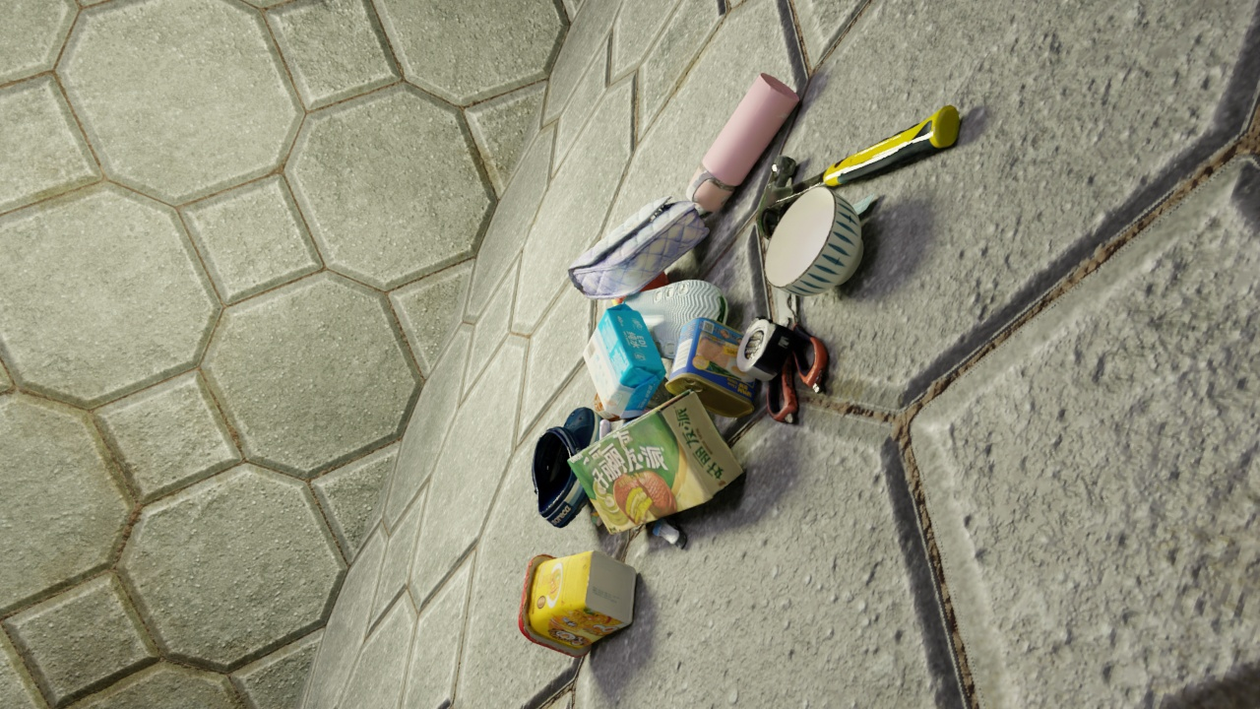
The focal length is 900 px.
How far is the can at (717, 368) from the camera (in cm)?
103.6
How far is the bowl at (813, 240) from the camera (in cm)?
95.8
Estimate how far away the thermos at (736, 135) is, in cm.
126.0
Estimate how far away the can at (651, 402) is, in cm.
128.9
